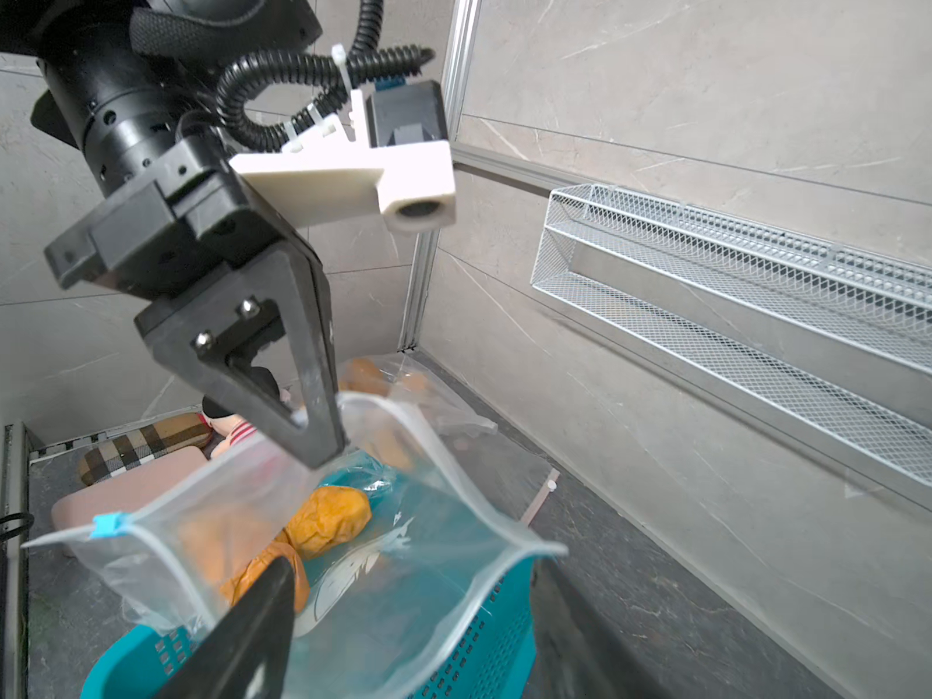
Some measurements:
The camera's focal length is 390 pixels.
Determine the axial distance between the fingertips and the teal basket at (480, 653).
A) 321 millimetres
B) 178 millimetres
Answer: B
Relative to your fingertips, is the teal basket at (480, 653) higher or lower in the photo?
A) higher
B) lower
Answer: B
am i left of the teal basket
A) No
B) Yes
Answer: B
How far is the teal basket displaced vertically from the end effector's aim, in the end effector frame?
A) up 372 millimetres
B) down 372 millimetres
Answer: B
